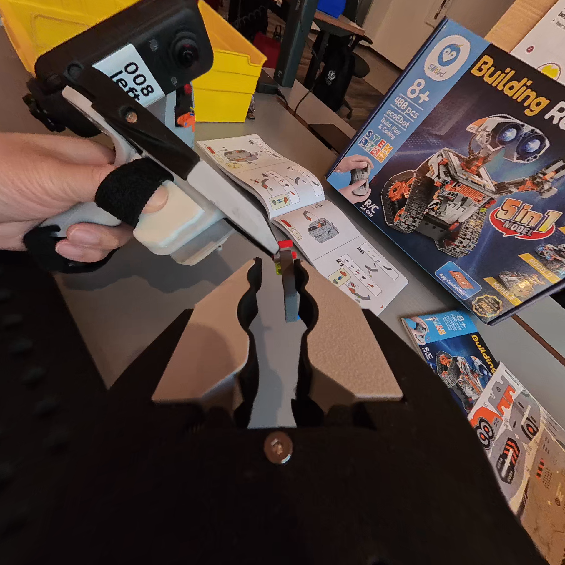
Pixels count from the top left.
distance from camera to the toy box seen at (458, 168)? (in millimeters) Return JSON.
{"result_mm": 300}
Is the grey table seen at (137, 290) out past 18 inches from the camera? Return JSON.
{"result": false}
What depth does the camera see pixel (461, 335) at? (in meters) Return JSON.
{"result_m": 0.32}
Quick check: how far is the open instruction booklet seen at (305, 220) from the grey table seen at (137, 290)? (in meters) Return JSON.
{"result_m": 0.22}
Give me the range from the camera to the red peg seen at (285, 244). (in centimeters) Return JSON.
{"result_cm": 15}
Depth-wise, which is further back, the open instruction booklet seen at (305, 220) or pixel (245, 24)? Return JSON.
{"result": "pixel (245, 24)"}
